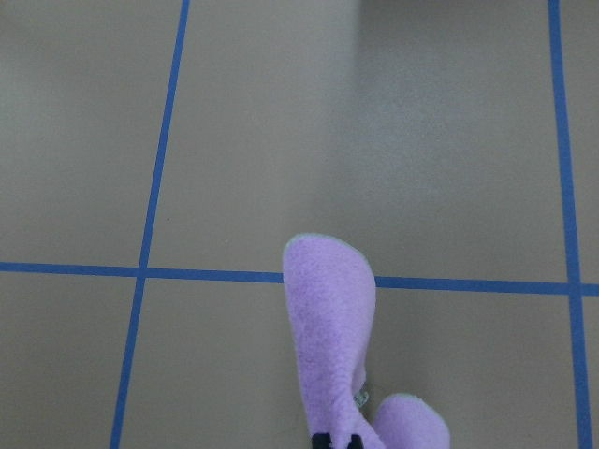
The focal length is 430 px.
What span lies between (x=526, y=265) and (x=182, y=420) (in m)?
0.337

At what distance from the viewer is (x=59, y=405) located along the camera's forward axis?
428 mm

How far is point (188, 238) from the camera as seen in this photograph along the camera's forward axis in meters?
0.444

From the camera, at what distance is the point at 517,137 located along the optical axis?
0.402 metres

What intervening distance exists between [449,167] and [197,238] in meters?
0.257

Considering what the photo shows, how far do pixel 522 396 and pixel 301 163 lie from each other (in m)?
0.284

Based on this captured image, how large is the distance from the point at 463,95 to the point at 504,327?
0.723 feet

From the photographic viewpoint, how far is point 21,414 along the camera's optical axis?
43.3 cm

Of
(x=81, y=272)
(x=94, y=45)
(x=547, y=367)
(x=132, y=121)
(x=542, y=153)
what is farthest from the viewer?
(x=94, y=45)

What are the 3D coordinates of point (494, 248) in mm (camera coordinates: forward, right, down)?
(382, 171, 22)

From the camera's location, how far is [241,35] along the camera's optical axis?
0.491 m

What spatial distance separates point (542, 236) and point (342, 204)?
0.178 meters

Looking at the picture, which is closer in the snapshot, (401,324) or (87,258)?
(401,324)

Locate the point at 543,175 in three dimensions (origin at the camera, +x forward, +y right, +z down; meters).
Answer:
(0.389, 0.218, -0.043)

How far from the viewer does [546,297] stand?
36.4 cm

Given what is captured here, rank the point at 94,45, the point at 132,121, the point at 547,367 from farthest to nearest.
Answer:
the point at 94,45 > the point at 132,121 > the point at 547,367

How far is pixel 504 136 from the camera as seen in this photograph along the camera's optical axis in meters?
0.404

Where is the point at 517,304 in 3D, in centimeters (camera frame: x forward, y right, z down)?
(36.8, 18.4, 6.9)

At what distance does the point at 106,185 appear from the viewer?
1.574 feet

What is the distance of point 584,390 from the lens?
34.2cm

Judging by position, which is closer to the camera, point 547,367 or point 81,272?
point 547,367

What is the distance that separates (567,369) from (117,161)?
0.480 metres

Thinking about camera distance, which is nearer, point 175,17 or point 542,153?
point 542,153
